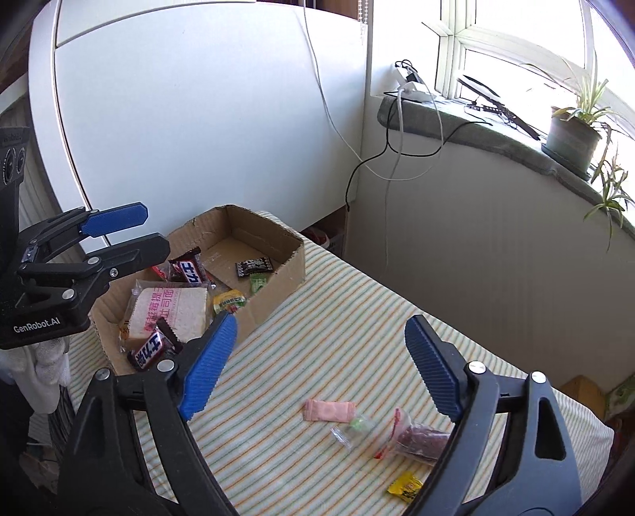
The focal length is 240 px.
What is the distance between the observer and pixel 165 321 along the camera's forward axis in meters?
0.199

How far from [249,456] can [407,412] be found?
6.26 inches

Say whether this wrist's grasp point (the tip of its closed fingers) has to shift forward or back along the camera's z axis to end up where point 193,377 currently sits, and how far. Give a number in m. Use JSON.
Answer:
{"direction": "back", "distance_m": 0.063}

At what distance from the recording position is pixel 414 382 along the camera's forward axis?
0.219m

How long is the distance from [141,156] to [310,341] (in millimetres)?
333

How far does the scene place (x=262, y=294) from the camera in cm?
24.3

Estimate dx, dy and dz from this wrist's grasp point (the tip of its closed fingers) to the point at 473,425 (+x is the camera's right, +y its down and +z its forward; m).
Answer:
(0.040, 0.010, -0.087)

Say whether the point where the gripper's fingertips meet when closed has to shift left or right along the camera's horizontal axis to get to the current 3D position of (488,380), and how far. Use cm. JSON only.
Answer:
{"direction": "right", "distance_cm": 5.5}

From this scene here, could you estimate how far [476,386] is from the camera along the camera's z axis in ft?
0.188

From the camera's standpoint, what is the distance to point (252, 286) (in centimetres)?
30.1

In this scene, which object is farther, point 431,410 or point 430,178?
point 430,178

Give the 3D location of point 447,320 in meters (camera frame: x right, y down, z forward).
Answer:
(0.376, 0.204, 0.630)

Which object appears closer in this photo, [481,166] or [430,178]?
[481,166]

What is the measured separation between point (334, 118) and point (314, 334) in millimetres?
458

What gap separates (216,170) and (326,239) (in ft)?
1.511

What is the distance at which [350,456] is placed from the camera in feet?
0.543

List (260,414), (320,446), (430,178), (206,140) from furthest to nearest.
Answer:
(430,178) → (206,140) → (260,414) → (320,446)

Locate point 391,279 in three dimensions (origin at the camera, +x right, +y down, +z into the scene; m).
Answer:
(0.222, 0.087, 0.733)

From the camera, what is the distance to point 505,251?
1.418 feet

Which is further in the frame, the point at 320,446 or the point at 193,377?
the point at 320,446

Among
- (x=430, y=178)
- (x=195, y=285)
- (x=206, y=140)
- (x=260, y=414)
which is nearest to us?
(x=260, y=414)

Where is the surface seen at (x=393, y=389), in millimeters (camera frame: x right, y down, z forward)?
(77, 143, 215)

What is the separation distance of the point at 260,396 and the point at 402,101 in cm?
61.1

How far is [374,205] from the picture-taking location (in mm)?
657

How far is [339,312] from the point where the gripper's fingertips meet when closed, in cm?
16.4

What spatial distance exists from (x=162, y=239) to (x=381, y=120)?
55.7cm

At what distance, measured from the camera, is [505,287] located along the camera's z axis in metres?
0.459
